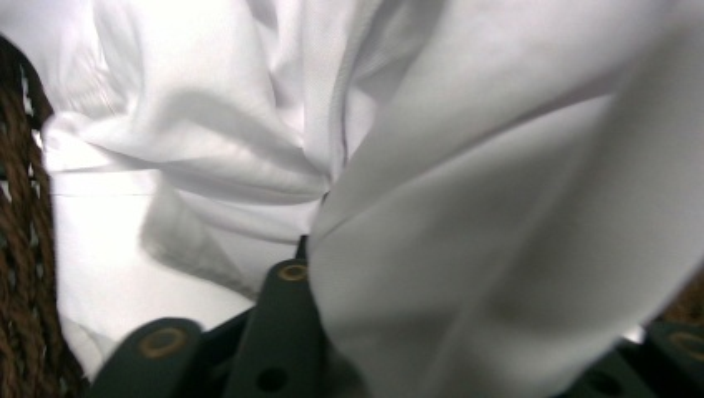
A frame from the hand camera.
<question>In the actual world, pixel (666, 339) is how far from pixel (151, 337)?</question>
<answer>approximately 8.3 cm</answer>
<question>In the actual world, pixel (289, 342) is how far from pixel (308, 339)?</question>
<answer>approximately 0.3 cm</answer>
<question>From the viewpoint of this shot, is pixel (289, 342) under 10 cm away?</question>
<answer>yes</answer>
<question>distance camera pixel (151, 337)</question>
<answer>approximately 5.8 cm</answer>
<question>Work out how far pixel (666, 339) is from the camera's viewpoint.</question>
<answer>approximately 5.8 cm</answer>
